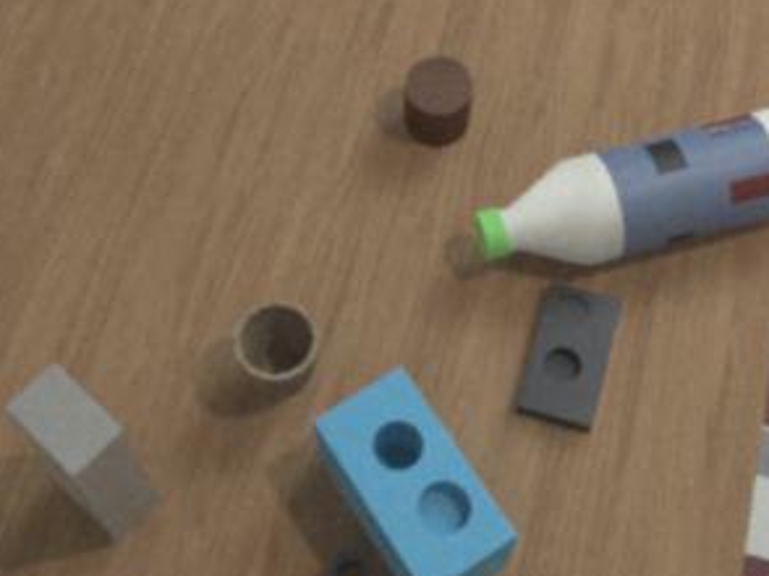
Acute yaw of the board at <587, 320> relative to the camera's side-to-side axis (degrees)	73°
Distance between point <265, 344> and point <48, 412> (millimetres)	174 millimeters
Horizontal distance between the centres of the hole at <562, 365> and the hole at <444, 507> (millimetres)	124 millimeters
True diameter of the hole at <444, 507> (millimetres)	29 millimeters
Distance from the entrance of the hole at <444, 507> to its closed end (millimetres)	14 millimeters
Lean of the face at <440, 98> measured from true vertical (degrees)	89°
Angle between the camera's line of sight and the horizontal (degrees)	66°
